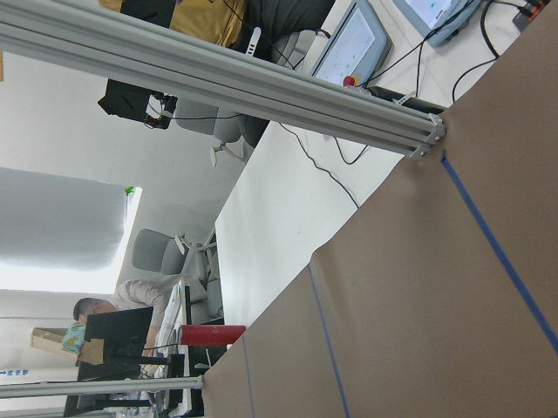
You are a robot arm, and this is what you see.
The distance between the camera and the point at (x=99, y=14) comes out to 0.384 metres.
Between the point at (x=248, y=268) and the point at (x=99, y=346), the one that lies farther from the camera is the point at (x=99, y=346).
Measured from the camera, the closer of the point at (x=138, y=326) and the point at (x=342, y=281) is the point at (x=342, y=281).
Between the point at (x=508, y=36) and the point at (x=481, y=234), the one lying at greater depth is the point at (x=508, y=36).
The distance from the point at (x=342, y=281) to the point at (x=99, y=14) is 0.582 metres.
